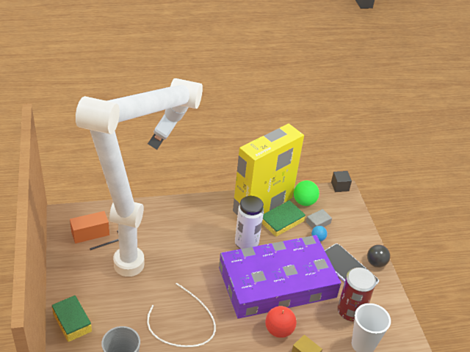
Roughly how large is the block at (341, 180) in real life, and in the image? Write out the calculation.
Real size ≈ 5.6 cm
Edges: (341, 171), (341, 191)
Size in pixels = 191 − 171 = 20 px
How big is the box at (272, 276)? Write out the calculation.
Real size ≈ 25.7 cm
Edges: (225, 286), (331, 264)
Size in pixels = √((331 − 225)² + (286 − 264)²) = 108 px
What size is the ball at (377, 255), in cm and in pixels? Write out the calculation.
Real size ≈ 5.5 cm
Edges: (370, 264), (386, 247)
Size in pixels = √((386 − 370)² + (264 − 247)²) = 23 px
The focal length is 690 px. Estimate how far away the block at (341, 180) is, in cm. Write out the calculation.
Depth = focal length × real size / size in pixels = 690 × 5.6 / 20 = 193.2 cm
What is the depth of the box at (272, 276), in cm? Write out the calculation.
Depth = focal length × real size / size in pixels = 690 × 25.7 / 108 = 164.2 cm
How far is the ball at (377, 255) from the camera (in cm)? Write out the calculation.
Depth = focal length × real size / size in pixels = 690 × 5.5 / 23 = 165.0 cm
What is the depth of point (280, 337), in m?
1.517
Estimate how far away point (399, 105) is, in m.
3.513
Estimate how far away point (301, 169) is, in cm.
309.9
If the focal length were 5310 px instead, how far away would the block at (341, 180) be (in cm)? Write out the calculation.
Depth = focal length × real size / size in pixels = 5310 × 5.6 / 20 = 1486.8 cm
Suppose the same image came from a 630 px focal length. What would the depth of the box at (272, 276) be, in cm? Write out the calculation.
Depth = focal length × real size / size in pixels = 630 × 25.7 / 108 = 149.9 cm
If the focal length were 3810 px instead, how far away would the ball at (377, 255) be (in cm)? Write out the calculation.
Depth = focal length × real size / size in pixels = 3810 × 5.5 / 23 = 911.1 cm
